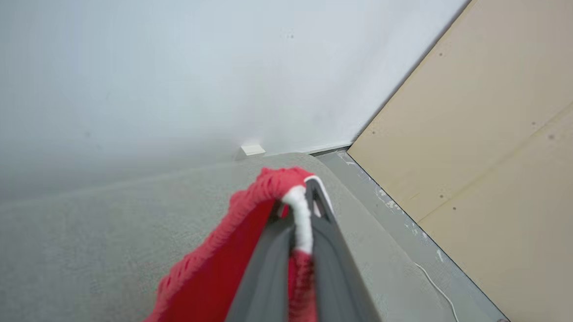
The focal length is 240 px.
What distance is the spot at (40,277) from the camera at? 24.0 cm
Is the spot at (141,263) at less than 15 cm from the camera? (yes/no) no
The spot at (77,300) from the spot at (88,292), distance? 1.1 cm
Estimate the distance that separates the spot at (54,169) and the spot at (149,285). 35.9 cm
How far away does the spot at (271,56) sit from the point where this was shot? 56.7 cm
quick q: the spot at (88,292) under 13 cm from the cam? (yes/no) no
